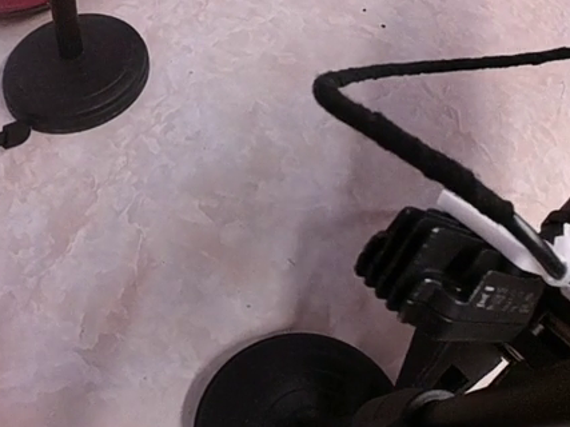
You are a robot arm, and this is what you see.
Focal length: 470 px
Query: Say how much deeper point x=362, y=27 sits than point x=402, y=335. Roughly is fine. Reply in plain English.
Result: From the viewpoint, point x=362, y=27 is farther than point x=402, y=335 by approximately 5 inches.
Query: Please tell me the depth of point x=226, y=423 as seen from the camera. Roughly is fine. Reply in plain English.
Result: The estimated depth of point x=226, y=423 from the camera is 8 inches.
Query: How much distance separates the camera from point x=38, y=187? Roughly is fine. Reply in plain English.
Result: From where the picture was taken, point x=38, y=187 is about 10 inches away.
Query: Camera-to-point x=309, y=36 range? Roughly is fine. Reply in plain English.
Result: The depth at point x=309, y=36 is 15 inches.
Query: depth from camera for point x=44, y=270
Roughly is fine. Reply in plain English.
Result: The estimated depth of point x=44, y=270 from the camera is 10 inches.
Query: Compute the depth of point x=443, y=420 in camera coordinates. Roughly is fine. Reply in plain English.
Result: Point x=443, y=420 has a depth from the camera of 4 inches.
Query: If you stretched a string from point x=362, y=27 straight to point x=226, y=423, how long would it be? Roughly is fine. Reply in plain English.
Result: The segment joining point x=362, y=27 and point x=226, y=423 has a length of 13 inches.
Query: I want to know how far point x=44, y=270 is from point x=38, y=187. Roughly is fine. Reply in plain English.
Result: The distance from point x=44, y=270 to point x=38, y=187 is 2 inches.
